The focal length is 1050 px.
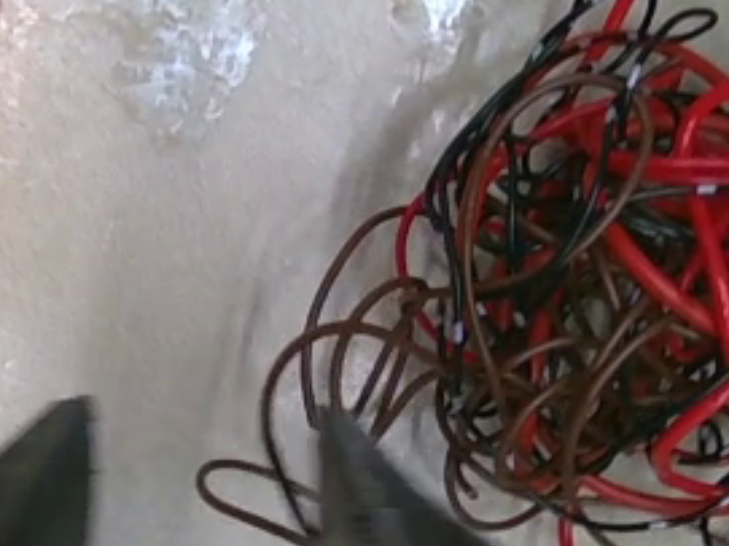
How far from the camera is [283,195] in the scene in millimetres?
199

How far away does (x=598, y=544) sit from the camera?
0.733 ft

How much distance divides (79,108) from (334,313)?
6.2cm

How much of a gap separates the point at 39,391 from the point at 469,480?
8.7cm

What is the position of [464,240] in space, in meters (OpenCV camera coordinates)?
(0.015, -0.005, 0.166)

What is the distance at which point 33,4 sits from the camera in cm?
18.4

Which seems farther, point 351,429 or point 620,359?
point 620,359

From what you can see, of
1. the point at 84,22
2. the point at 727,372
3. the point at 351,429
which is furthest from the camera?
the point at 84,22

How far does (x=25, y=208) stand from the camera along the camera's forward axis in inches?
7.47

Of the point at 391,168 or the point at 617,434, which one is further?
the point at 391,168

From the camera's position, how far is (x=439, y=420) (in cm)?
19.9

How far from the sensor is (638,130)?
16.9 cm

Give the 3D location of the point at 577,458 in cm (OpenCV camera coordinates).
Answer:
(3.6, 3.2, 18.5)

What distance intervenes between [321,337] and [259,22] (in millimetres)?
61

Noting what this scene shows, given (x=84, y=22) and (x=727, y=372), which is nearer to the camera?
(x=727, y=372)

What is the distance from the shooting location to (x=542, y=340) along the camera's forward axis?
17.0 centimetres

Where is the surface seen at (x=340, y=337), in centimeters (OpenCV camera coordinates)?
(-0.5, 1.2, 20.5)

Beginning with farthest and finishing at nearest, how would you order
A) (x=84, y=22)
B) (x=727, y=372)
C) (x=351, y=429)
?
(x=84, y=22) → (x=727, y=372) → (x=351, y=429)

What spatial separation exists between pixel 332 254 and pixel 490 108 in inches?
1.66

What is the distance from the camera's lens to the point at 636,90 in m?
0.167

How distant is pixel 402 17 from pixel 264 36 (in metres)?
0.026

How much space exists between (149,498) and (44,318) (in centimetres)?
4.1

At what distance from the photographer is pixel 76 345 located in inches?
7.71
